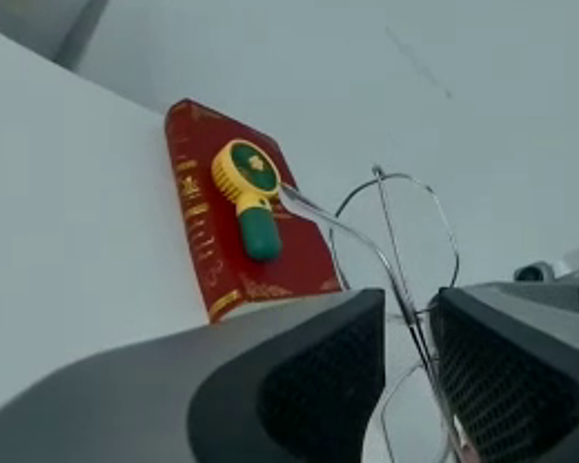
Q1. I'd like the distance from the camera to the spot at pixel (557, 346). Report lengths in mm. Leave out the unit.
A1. 61

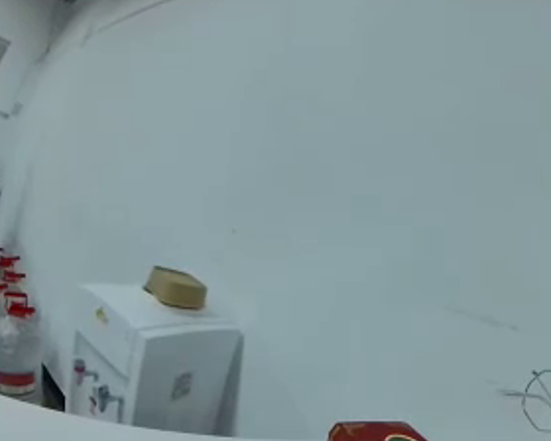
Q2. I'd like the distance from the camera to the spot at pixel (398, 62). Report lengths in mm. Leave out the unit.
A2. 750

